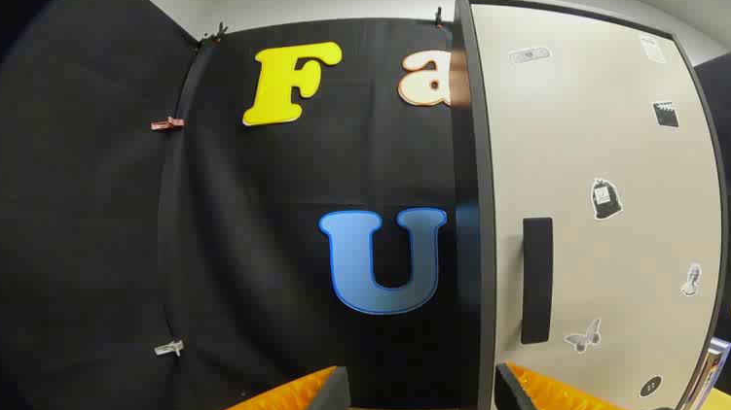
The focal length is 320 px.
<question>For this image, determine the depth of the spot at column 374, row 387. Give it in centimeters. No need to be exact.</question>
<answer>about 71 cm</answer>
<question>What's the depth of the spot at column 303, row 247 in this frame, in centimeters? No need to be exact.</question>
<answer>about 78 cm</answer>
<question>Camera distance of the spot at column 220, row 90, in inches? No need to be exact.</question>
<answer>about 34 in</answer>
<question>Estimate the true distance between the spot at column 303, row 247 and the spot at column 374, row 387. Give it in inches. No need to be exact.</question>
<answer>about 19 in</answer>
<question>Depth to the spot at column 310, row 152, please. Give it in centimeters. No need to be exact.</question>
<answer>about 82 cm</answer>
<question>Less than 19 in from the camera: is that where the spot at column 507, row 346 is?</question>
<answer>yes</answer>
